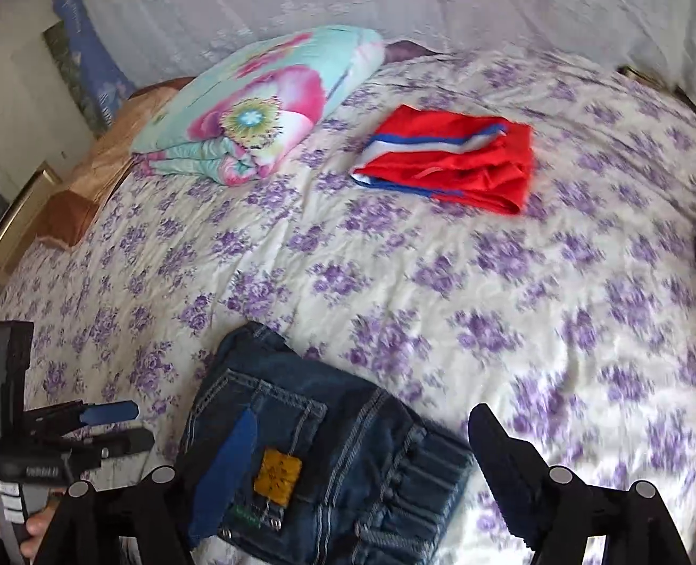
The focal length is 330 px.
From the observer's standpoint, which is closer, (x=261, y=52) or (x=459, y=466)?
(x=459, y=466)

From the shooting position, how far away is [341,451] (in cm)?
20.9

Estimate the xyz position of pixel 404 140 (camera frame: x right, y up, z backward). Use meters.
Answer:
(0.074, 0.198, -0.418)

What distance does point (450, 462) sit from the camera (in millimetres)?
179

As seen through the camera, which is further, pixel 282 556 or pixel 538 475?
pixel 282 556

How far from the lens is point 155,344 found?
13.60 inches

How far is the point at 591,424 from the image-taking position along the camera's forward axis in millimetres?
208

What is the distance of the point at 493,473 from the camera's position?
79 millimetres

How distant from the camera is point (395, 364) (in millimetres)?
284

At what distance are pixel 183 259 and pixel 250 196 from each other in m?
0.129

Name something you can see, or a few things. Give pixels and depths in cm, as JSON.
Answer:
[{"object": "folded flowered blanket", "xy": [255, 110], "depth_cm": 41.8}]

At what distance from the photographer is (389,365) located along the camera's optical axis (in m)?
0.286

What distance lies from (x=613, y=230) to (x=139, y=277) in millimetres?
660

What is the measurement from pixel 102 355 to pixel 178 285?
0.166 metres

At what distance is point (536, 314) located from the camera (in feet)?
0.908

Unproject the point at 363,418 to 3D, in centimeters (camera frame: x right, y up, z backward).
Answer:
(1.1, -9.7, -22.0)

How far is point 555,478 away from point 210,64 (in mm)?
1092

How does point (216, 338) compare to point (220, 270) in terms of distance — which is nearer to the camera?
point (216, 338)
